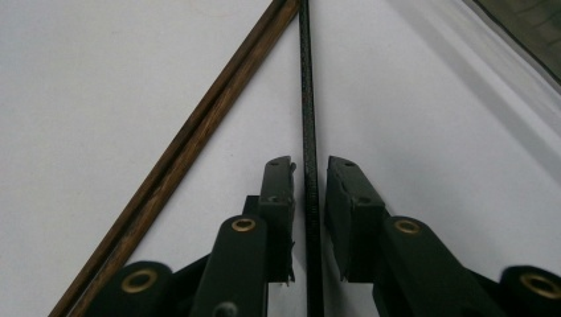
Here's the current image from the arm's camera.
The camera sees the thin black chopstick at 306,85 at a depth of 12.6 centimeters.
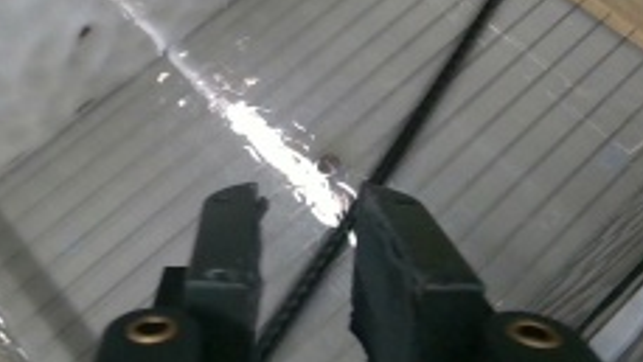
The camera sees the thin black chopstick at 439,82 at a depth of 22.0 centimeters.
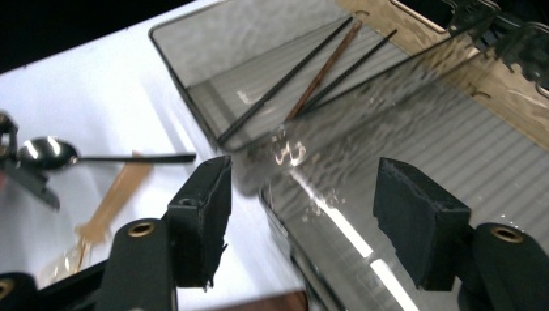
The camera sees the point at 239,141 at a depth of 27.0 centimeters.
